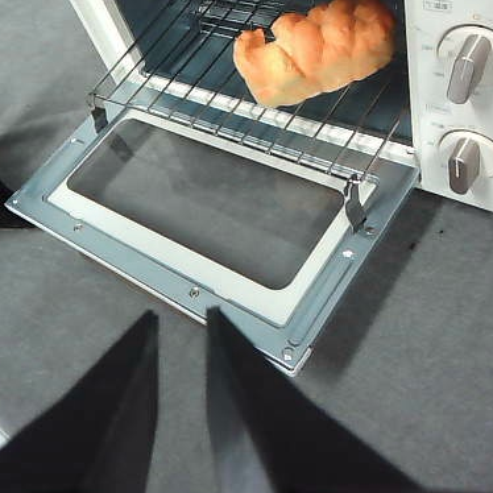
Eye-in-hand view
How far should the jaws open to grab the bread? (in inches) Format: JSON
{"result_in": 2.1}
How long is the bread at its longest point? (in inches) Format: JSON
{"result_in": 4.0}
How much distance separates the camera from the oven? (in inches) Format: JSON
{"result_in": 19.0}
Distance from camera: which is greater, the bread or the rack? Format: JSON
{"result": "rack"}
